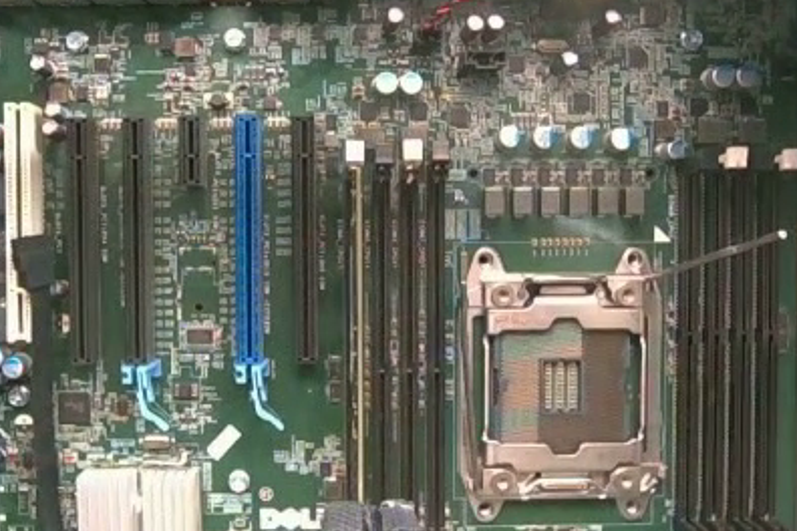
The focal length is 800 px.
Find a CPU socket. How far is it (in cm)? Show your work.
Location: (562, 348)
Edge pixels: (559, 277), (562, 500)
Apparent size = sqrt((562 - 559)^2 + (500 - 277)^2) = 223 px
Actual size: about 8.3 cm
Depth = focal length * actual size / apparent size = 800 * 8.3 / 223 = 29.8 cm
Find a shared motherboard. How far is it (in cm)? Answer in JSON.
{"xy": [508, 377], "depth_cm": 29.5}
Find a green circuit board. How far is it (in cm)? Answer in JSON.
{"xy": [160, 65], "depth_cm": 29.4}
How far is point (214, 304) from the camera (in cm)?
29.6
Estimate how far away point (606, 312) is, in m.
0.292
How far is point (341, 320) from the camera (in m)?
0.296
